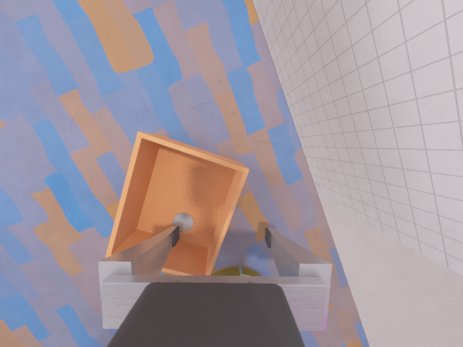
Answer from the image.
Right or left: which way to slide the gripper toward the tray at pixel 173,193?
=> Left.
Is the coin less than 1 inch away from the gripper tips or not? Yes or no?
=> No.
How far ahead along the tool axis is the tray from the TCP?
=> 0.7 inches.
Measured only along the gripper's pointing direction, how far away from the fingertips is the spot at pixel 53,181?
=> 0.5 inches.
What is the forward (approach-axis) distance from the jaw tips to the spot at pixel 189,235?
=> 0.9 inches.
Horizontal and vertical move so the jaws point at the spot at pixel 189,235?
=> Left: 1.4 inches and down: 0.5 inches.
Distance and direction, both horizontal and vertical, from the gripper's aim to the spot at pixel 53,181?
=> Left: 6.4 inches and up: 1.8 inches.
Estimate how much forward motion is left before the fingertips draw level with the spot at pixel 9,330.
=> 0.8 inches.
